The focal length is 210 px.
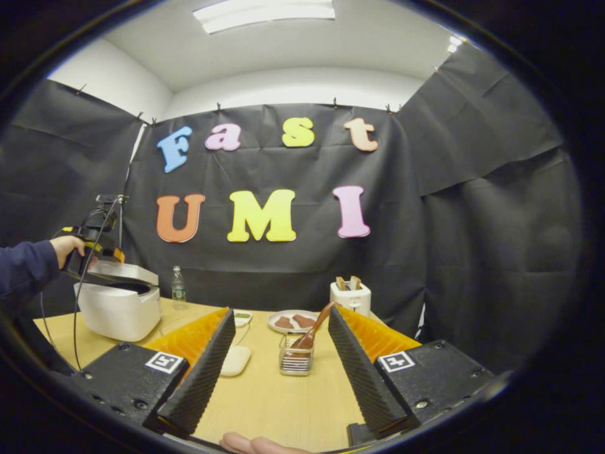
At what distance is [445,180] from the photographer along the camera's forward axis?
81.5cm

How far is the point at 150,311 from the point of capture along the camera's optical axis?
430 millimetres

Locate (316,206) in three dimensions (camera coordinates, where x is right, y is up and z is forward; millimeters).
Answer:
(71, 119, 1023)

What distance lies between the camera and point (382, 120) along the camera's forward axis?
3.831ft

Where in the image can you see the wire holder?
(295,357)

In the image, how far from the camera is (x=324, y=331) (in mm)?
598

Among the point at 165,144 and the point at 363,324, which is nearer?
the point at 363,324

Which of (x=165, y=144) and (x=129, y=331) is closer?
(x=129, y=331)

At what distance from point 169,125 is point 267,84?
39.29 inches

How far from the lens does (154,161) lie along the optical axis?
3.085ft

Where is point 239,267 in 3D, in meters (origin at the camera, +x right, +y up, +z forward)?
(-0.311, -0.228, 0.950)

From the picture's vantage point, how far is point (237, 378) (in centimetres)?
31.4

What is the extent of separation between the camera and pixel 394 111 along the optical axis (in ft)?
4.02

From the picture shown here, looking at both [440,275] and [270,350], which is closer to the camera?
[270,350]

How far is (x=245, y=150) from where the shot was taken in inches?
42.76

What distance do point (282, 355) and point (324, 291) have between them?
0.60 meters

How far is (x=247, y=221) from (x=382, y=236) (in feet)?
2.32

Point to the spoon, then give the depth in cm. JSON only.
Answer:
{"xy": [309, 336], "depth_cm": 39.9}

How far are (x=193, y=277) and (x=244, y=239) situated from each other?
0.36 meters
